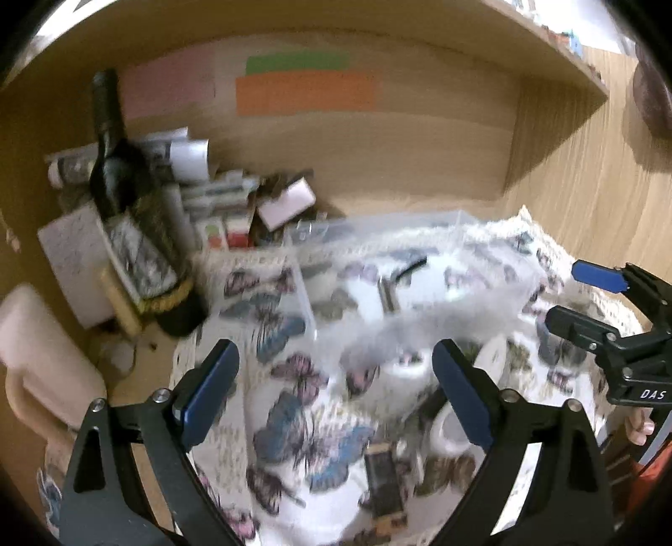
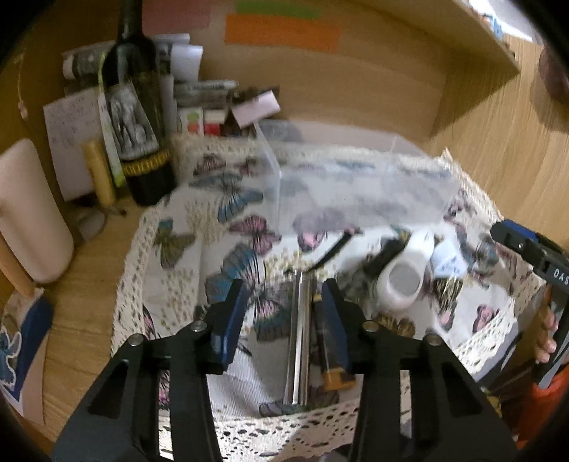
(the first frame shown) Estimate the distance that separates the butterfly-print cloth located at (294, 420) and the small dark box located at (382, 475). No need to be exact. about 3 inches
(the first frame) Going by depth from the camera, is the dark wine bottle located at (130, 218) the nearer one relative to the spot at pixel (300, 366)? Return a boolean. true
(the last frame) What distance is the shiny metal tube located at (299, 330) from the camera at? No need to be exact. about 6 inches
